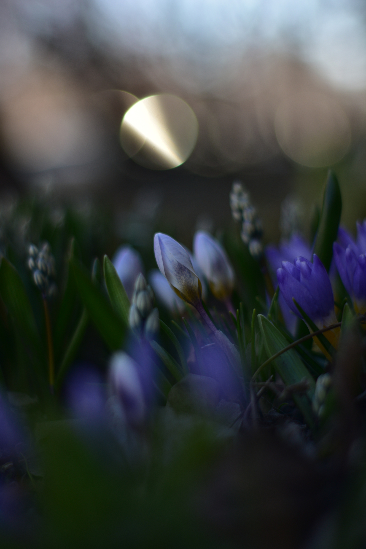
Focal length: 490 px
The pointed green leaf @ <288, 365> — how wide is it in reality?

1.2 cm.

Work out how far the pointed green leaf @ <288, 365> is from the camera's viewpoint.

21.6 cm.

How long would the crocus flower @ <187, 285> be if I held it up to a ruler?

7.8 cm.

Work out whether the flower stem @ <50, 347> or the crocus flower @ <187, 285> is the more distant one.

The flower stem.

